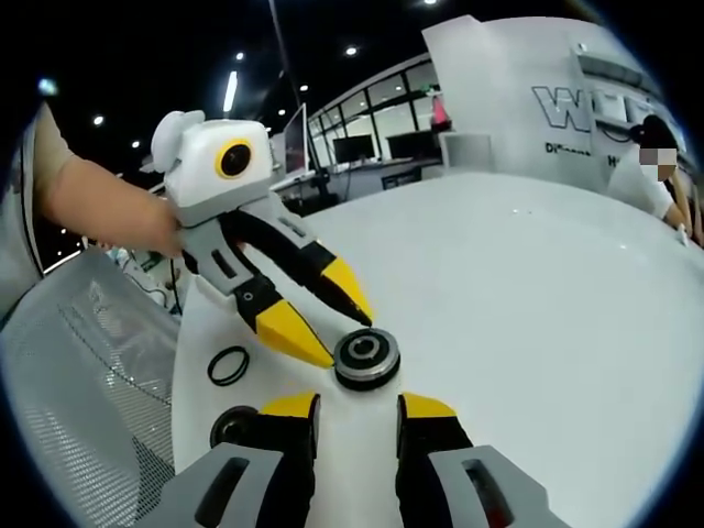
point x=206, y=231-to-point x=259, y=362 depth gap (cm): 4.1
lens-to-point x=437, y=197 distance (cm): 53.3
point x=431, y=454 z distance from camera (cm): 5.1
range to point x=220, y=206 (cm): 13.2
